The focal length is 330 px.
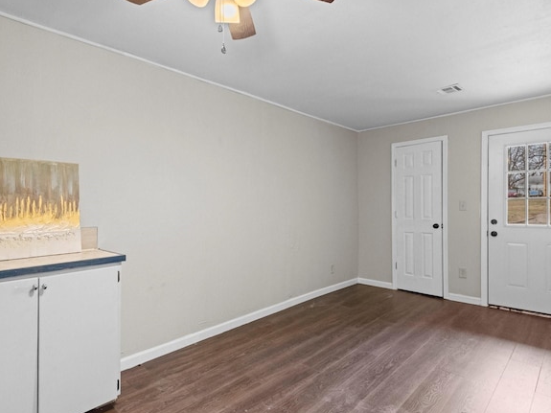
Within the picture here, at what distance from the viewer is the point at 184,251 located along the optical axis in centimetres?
297

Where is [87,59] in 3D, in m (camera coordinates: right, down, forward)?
(-1.36, -1.06, 2.44)

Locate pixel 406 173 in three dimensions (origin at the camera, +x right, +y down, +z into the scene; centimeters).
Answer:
(186, -46, 464)

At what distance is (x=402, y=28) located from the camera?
2.19m

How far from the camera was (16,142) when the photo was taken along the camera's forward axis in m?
2.14

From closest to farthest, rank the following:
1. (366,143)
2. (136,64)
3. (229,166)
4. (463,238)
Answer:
(136,64)
(229,166)
(463,238)
(366,143)

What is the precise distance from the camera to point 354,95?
3530mm

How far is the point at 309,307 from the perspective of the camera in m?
4.02

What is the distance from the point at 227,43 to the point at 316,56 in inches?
27.6

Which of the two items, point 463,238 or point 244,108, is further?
point 463,238

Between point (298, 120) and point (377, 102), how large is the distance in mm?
972

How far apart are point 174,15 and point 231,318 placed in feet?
8.71

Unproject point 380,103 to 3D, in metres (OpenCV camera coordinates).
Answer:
(1.22, -1.19, 3.81)

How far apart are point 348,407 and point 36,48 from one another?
3.08 metres

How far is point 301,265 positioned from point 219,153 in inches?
71.1

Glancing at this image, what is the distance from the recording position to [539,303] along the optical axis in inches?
142

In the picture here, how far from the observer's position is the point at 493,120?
12.8 feet

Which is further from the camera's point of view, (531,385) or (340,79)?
(340,79)

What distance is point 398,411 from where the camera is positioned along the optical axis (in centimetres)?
200

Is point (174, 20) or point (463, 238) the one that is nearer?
point (174, 20)

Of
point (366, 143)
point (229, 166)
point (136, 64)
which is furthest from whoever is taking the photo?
point (366, 143)

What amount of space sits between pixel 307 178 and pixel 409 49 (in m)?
2.08

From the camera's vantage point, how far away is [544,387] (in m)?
2.22
